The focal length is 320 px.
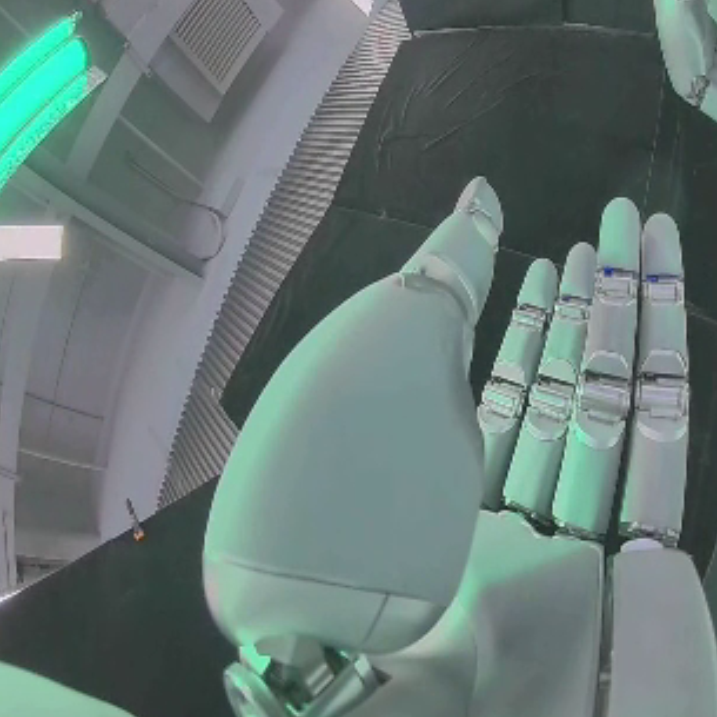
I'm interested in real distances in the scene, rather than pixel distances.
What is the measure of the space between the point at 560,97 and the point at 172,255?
6.414ft

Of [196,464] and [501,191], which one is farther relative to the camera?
[196,464]

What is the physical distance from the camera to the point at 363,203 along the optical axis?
109.0 centimetres

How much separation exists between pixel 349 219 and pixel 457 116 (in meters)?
0.483

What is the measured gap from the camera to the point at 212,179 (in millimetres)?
1782

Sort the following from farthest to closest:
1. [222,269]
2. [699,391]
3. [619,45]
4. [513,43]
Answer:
1. [222,269]
2. [513,43]
3. [619,45]
4. [699,391]

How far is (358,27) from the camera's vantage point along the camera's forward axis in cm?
155.0

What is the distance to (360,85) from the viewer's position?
1.313 meters

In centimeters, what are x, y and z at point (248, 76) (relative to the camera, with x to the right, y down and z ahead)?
(-81.2, -144.1, 177.0)

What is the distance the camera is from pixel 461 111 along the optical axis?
0.921 meters

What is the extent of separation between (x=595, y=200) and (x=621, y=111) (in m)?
0.299

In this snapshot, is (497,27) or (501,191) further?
(497,27)

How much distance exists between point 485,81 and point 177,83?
175.8cm

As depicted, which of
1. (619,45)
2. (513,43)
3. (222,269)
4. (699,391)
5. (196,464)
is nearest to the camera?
(699,391)

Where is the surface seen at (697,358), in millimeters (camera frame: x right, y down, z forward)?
(658, 18, 395)

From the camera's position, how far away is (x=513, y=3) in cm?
82.5

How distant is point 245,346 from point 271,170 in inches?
32.12

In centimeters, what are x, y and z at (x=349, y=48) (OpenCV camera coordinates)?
(-13.2, -142.7, 153.2)

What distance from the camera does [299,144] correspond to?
4.852 ft

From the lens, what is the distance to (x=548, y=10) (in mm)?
763

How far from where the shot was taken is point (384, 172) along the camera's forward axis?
106.3 cm

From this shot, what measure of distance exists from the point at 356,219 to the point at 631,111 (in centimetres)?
94.8

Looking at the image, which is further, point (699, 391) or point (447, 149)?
point (447, 149)
